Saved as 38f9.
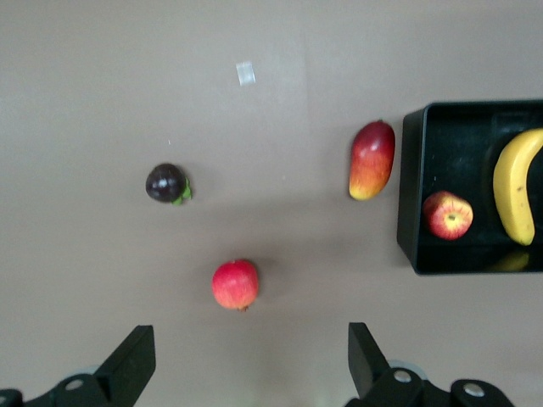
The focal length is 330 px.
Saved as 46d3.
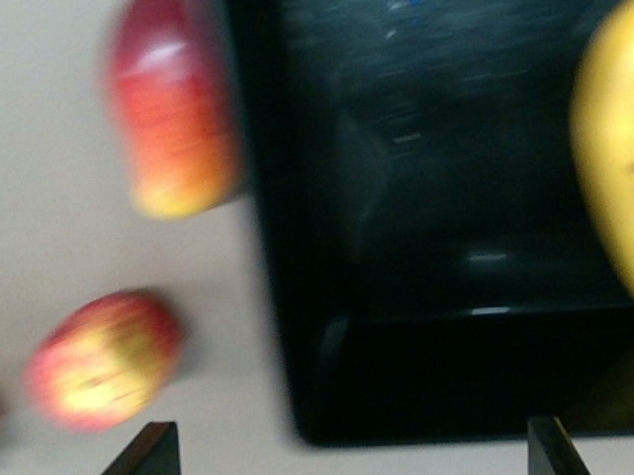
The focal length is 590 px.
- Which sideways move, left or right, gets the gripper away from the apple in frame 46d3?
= right
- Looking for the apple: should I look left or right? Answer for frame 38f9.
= right
